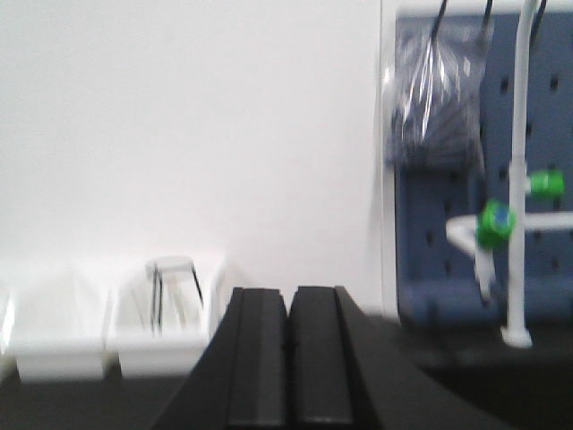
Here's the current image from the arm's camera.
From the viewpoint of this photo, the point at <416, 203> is 33.2 inches away.
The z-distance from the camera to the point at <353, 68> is 33.4 inches.
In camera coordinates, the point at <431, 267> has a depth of 33.7 inches.
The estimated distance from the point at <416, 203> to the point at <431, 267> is 5.0 inches.
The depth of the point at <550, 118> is 32.6 inches.
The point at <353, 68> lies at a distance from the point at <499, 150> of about 12.3 inches.
